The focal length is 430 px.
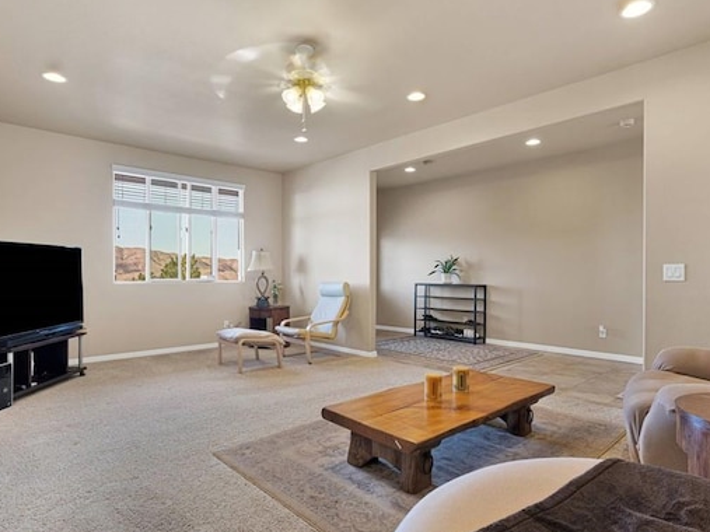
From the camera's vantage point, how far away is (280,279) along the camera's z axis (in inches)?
263

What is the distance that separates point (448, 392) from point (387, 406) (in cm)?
48

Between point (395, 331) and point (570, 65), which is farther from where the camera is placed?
point (395, 331)

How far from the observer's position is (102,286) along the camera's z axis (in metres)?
4.96

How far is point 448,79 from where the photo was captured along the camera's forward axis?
344cm

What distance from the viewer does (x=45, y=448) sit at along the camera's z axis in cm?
247

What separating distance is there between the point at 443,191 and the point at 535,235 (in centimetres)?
165

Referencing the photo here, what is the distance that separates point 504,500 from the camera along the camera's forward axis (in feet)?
3.14

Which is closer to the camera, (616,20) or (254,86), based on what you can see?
(616,20)

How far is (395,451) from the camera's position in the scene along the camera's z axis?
2.11m

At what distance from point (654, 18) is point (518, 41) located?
767 millimetres

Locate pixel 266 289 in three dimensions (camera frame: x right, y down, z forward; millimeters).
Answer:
(-1343, 350, 6473)

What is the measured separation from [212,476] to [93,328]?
358 cm

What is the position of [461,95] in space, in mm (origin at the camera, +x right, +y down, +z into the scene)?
(927, -1488, 3773)

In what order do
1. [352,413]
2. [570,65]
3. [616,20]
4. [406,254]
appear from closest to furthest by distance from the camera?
1. [352,413]
2. [616,20]
3. [570,65]
4. [406,254]

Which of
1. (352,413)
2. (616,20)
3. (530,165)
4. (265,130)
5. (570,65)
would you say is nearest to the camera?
(352,413)

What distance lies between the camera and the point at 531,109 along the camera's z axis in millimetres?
3790

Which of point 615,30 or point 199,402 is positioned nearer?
point 615,30

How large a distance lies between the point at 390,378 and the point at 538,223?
324 cm

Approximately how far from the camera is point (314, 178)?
6.16 metres

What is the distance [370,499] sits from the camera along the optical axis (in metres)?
1.94

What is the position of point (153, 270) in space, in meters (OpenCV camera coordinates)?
(-2.58, 0.06, 5.42)

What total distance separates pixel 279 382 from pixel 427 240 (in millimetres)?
3972
